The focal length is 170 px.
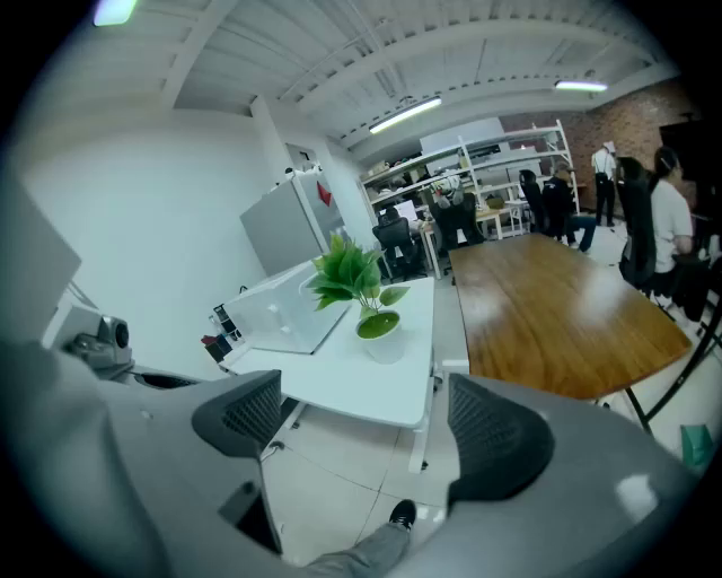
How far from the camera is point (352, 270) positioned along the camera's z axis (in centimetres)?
32.2

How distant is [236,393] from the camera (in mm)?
52

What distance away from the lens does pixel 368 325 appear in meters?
0.392

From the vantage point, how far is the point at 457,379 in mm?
78
